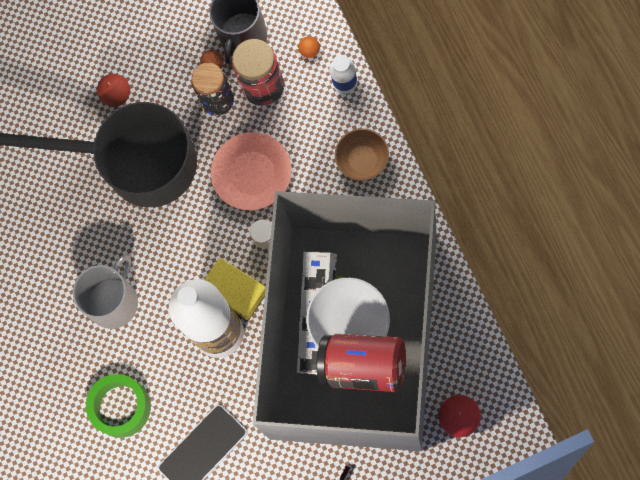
How far is it from the cylinder located at 261,233 over to the bowl located at 361,154?
a. 23 cm
b. 5 cm
c. 11 cm
d. 49 cm
Answer:
a.
Find the distance between the bowl located at 361,154 and the camera.
a. 181 cm
b. 259 cm
Answer:
b.
The cylinder located at 261,233 and the surface at 400,112: which one is nearer to the camera?
a. the surface at 400,112
b. the cylinder located at 261,233
Answer:
b.
Compare the depth of the mug located at 106,295 and the surface at 451,200; which is closer to the camera?
a. the surface at 451,200
b. the mug located at 106,295
Answer:
b.
